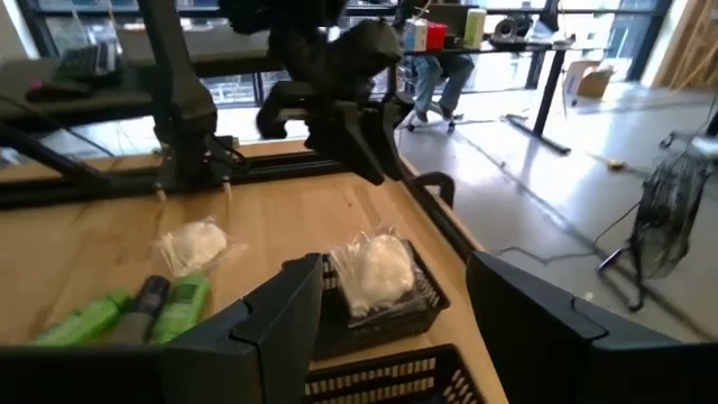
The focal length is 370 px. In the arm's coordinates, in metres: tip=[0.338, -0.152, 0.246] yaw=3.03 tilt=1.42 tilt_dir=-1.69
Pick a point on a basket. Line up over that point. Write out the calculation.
Basket: pixel (420, 376)
Spot straight below the gripper: below the picture
Offset right in the picture ≈ 0.040 m
Offset up in the picture ≈ 0.117 m
Picture right, in the arm's axes = (cos(yaw), sin(yaw)) = (cos(3.03), sin(3.03)) = (-0.994, 0.111)
Picture up, in the arm's axes = (-sin(yaw), cos(yaw)) = (-0.111, -0.994)
Move = offset right * picture right + offset up * picture up = 0.040 * (-0.994, 0.111) + 0.117 * (-0.111, -0.994) = (-0.053, -0.112) m
Goal = tip + move = (0.338, -0.152) + (-0.053, -0.112) = (0.285, -0.264) m
Length of the move = sqrt((-0.053)^2 + (-0.112)^2) = 0.124 m
Already lined up (within 0.02 m)? 0.124 >= 0.02, so no
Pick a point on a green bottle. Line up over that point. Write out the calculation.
Green bottle: pixel (91, 320)
Spot straight below the gripper: below the picture
Offset right in the picture ≈ -0.291 m
Offset up in the picture ≈ 0.179 m
Picture right, in the arm's axes = (cos(yaw), sin(yaw)) = (cos(3.03), sin(3.03)) = (-0.994, 0.111)
Picture up, in the arm's axes = (-sin(yaw), cos(yaw)) = (-0.111, -0.994)
Move = offset right * picture right + offset up * picture up = -0.291 * (-0.994, 0.111) + 0.179 * (-0.111, -0.994) = (0.269, -0.210) m
Goal = tip + move = (0.338, -0.152) + (0.269, -0.210) = (0.607, -0.362) m
Length of the move = sqrt(0.269^2 + (-0.210)^2) = 0.341 m
Already lined up (within 0.02 m)? 0.341 >= 0.02, so no
